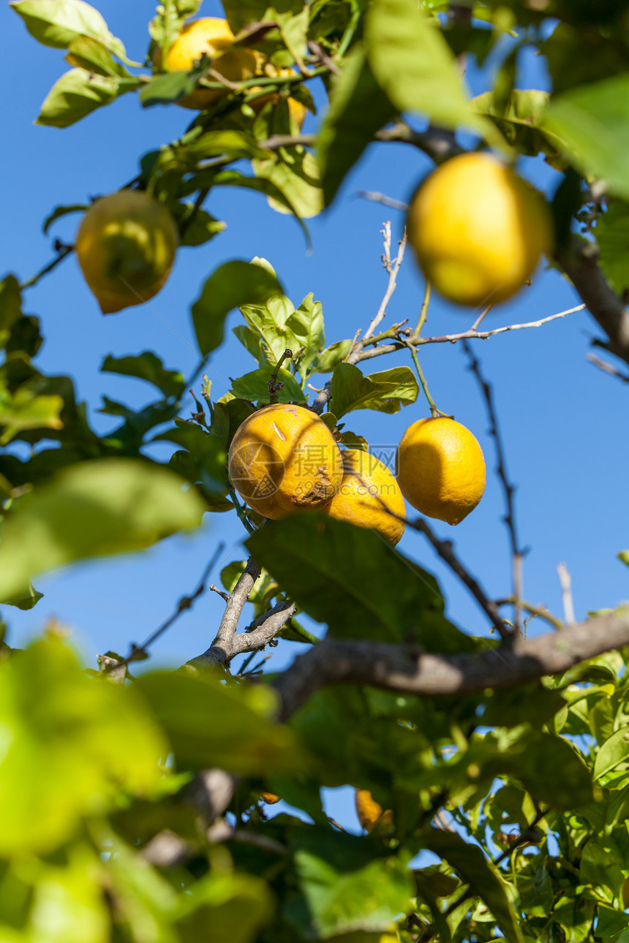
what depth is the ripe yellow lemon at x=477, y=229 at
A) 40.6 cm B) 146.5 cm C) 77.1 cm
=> A
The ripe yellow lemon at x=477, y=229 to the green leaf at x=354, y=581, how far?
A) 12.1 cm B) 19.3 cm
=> B
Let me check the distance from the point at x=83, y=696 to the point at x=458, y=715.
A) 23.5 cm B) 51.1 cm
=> A
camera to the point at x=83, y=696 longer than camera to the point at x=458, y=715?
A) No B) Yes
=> A
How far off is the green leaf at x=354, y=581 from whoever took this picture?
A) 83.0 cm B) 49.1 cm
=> B
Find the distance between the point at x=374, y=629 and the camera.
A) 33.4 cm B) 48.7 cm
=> B
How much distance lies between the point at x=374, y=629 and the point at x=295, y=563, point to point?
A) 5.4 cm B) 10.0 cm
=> A
